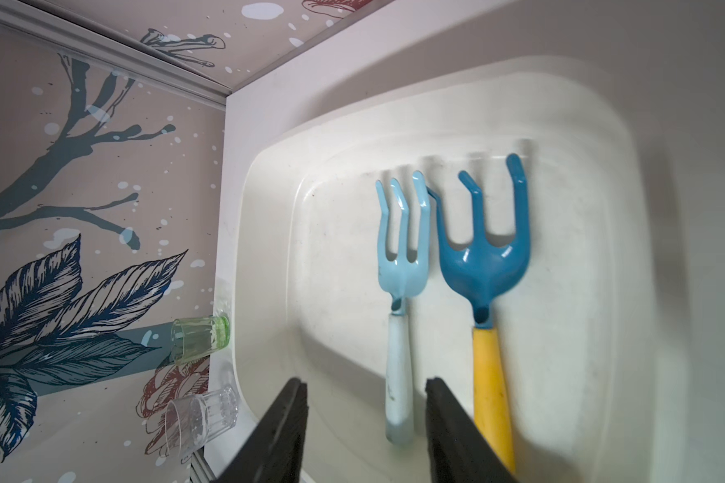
Operator: Please estimate how far the light blue rake at 402,263 lies ahead of the gripper tips along its pointing axis. [mm] A rough figure will do. Answer in JSON.
Robot: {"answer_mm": 156}
Operator: Please estimate how far the darker blue rake at 486,263 lies ahead of the gripper tips along its pointing axis. [mm] A rough figure will do. Answer in JSON.
Robot: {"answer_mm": 115}
Operator: By how much, and which way, is the light blue rake at 402,263 off to the side of the gripper in mm? A rough figure will do. Answer in JSON. Positive means right.
Robot: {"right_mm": 36}
Operator: What lateral offset separates the darker blue rake at 486,263 from the gripper's fingertips in mm? A rough figure will do. Answer in JSON. Count right as positive.
Robot: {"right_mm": 91}
